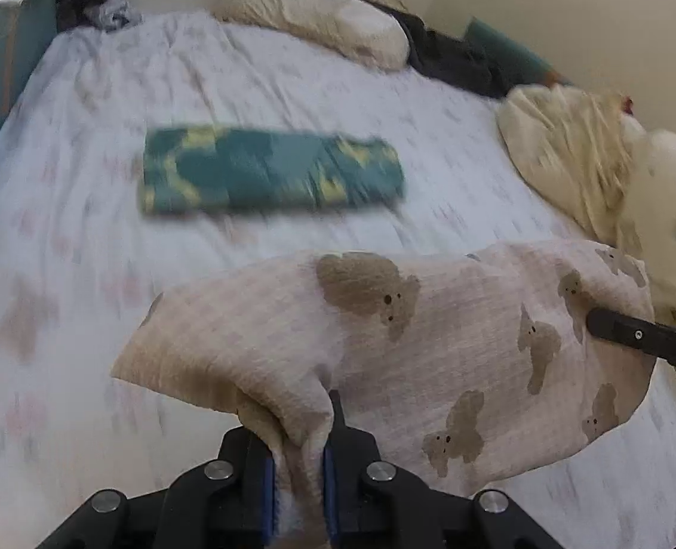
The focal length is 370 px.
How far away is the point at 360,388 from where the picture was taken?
128 millimetres

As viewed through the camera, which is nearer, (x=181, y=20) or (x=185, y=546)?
(x=185, y=546)

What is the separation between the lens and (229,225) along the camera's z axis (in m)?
0.351

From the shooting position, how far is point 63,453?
17.9 cm

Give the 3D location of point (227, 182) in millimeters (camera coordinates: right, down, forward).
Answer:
(-109, -95, 351)

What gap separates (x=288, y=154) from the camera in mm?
398

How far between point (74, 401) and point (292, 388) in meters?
0.215

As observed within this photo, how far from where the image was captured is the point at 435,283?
0.142m

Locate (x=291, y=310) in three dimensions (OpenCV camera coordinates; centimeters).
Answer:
(-1.5, 1.2, 12.2)

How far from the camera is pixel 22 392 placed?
0.611 ft

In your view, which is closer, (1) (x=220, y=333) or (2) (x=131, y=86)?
(1) (x=220, y=333)

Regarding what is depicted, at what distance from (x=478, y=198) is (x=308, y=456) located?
1.837ft

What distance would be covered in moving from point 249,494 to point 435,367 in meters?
0.090

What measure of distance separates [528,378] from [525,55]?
1330mm

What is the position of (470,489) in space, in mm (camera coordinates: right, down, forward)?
(59, 88, 128)

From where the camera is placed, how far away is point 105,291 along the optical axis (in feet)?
0.869

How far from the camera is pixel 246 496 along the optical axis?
0.223 ft

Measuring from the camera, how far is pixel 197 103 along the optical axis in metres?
0.506

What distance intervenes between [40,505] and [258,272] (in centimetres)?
22.9

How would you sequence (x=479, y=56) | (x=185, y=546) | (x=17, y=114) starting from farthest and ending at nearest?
1. (x=479, y=56)
2. (x=17, y=114)
3. (x=185, y=546)

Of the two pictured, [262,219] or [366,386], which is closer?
[366,386]

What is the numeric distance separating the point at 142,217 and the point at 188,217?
0.046 meters

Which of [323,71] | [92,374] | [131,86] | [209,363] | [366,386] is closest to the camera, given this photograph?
[209,363]
